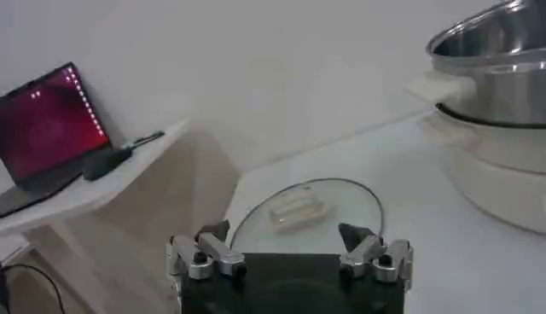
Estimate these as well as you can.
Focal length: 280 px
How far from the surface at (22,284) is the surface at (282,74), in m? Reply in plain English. Going straight from the surface at (282,74) to the surface at (22,284) covers 1.238m.
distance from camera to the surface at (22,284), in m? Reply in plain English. In camera coordinates, the surface at (22,284) has a depth of 1.060m.
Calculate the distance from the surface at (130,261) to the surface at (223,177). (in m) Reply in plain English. The estimated distance from the surface at (223,177) to the surface at (130,261) is 0.577m.
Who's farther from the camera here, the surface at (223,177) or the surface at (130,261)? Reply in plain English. Of the surface at (223,177) and the surface at (130,261), the one farther from the camera is the surface at (130,261).
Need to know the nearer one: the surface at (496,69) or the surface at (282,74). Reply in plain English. Between the surface at (496,69) and the surface at (282,74), the one closer to the camera is the surface at (496,69).
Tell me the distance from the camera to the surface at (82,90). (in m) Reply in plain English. Measured from the camera, the surface at (82,90) is 0.793m away.
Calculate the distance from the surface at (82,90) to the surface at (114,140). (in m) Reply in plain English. distance from the surface at (82,90) to the surface at (114,140) is roughly 0.165m
